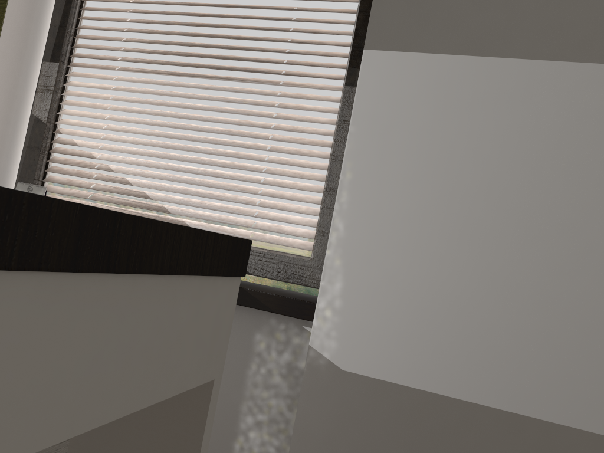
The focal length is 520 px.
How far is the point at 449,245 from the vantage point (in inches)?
45.9

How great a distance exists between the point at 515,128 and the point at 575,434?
0.65m

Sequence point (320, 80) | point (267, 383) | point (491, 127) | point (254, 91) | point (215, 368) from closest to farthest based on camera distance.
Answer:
1. point (215, 368)
2. point (491, 127)
3. point (267, 383)
4. point (254, 91)
5. point (320, 80)

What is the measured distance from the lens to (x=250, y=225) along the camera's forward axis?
1620 millimetres

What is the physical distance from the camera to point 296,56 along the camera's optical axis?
12.0 m

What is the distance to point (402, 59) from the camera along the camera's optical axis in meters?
1.24

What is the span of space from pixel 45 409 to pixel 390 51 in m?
1.09

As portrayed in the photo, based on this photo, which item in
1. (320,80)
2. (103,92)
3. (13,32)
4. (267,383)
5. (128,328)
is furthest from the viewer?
(320,80)

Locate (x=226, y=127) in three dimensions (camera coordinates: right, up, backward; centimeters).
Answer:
(-161, 212, -1118)

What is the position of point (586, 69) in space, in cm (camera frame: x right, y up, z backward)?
(61, 34, -113)

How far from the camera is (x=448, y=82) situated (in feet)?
3.95

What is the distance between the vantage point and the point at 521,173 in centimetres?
114

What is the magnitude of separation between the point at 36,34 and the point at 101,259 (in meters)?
1.78

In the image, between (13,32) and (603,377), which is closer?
(603,377)

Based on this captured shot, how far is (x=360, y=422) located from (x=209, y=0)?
36.3 feet

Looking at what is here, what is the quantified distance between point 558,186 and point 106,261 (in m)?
0.99

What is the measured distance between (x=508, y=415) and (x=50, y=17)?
77.2 inches

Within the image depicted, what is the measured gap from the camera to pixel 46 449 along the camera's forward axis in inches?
28.2

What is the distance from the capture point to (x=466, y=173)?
117cm

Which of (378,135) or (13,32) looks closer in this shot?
(378,135)

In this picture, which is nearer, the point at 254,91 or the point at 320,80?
the point at 254,91

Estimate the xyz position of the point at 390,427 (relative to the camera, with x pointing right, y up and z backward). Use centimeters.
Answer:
(20, -45, -116)

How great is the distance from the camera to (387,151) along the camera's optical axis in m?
1.22
